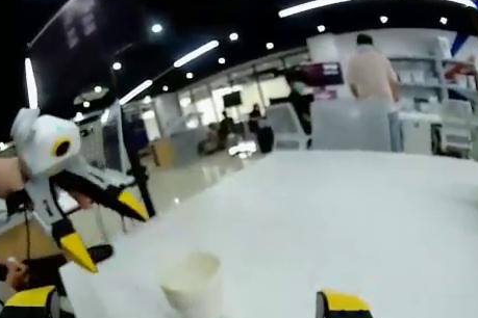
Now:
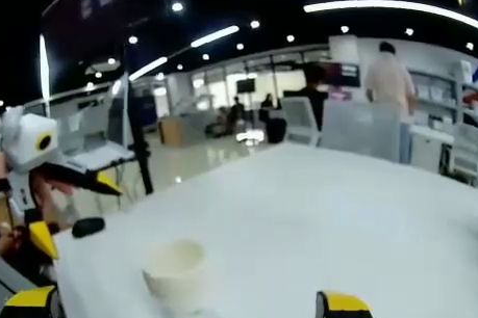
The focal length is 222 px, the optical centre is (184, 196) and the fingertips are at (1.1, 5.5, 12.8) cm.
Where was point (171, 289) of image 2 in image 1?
[191, 300]
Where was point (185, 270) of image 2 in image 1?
[203, 281]
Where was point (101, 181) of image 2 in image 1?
[121, 199]
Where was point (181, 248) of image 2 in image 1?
[198, 261]
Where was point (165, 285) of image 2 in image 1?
[185, 296]
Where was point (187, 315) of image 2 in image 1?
out of view
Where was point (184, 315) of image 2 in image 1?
out of view
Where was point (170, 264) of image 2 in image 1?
[188, 276]
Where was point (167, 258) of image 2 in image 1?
[184, 271]
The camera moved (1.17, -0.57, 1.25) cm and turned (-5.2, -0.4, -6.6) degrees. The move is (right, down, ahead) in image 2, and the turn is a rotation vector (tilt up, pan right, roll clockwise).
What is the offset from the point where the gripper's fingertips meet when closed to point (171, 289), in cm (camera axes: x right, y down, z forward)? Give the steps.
In image 1: (191, 300)
Lens distortion: too large to triangulate
Depth ≈ 21.4 cm
Right of the camera ≈ -1.4 cm
Down from the camera ≈ 9.7 cm
Offset = (right, down, depth) − fingertips = (-1.4, 9.7, 21.4) − (1.1, 5.5, 12.8) = (-2.5, 4.2, 8.6) cm
Is that point where the fingertips would close? no
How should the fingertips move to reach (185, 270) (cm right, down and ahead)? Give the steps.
In image 1: (203, 281)
Lens distortion: small
With the camera's turn undone = (203, 281) rotated by (5.2, 0.4, 6.6) degrees = (195, 260)
Parallax in x = 195 − 185 = 10 px
Pixels from centre = 195 − 184 = 11 px
Depth = (focal length × move right − pixels from centre × move ahead) ÷ parallax = (222 × 1.17 − 11 × 1.25) ÷ 10 = (259.74 − 13.75) ÷ 10 = 245.99 ÷ 10 = 24.6 cm
Right of the camera ≈ 0.1 cm
Down from the camera ≈ 8.7 cm
Offset = (right, down, depth) − fingertips = (0.1, 8.7, 24.6) − (1.1, 5.5, 12.8) = (-1.0, 3.2, 11.8) cm
Is that point where the fingertips would close? no
